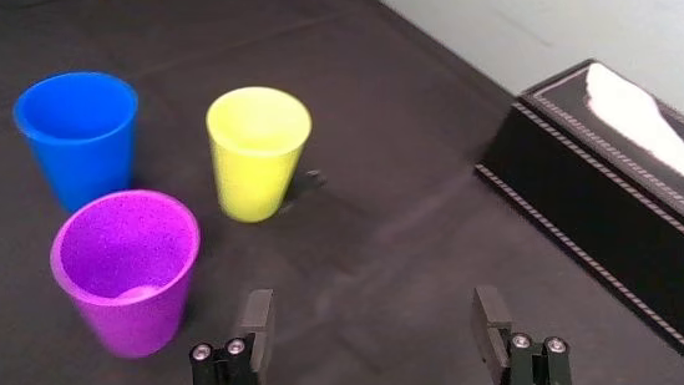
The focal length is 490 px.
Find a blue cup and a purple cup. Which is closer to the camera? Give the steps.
Blue cup: pixel (76, 116), depth ≈ 32.4 cm
Purple cup: pixel (122, 256), depth ≈ 28.1 cm
Comparison: 28.1 < 32.4
Answer: purple cup
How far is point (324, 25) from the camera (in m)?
0.58
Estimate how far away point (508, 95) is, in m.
0.56
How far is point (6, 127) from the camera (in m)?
0.37
